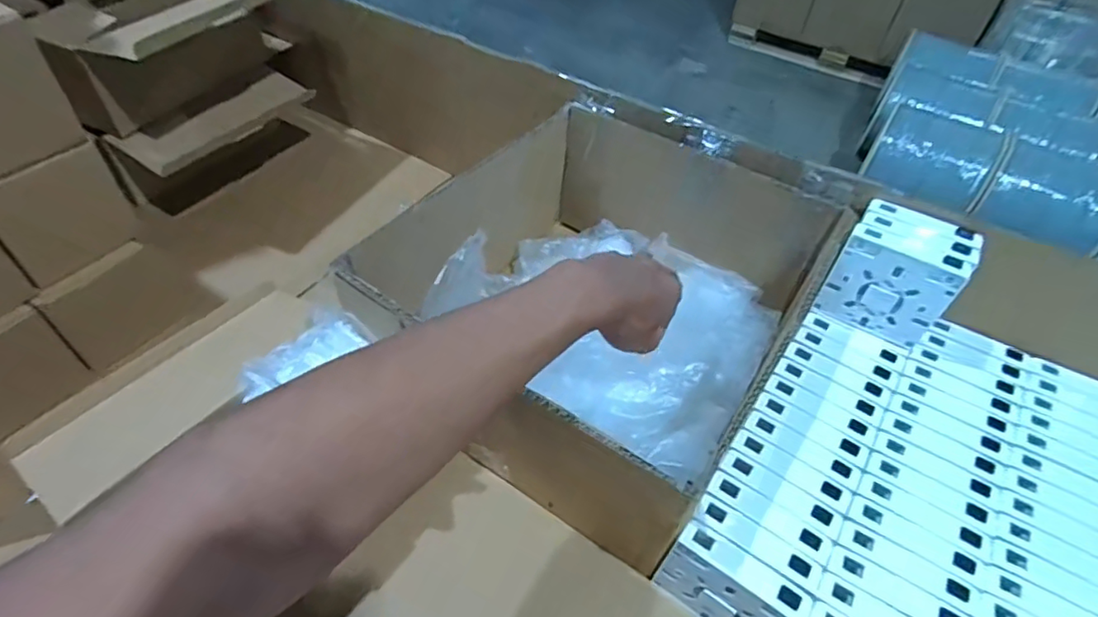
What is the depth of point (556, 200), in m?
0.451
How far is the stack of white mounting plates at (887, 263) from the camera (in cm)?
48.2
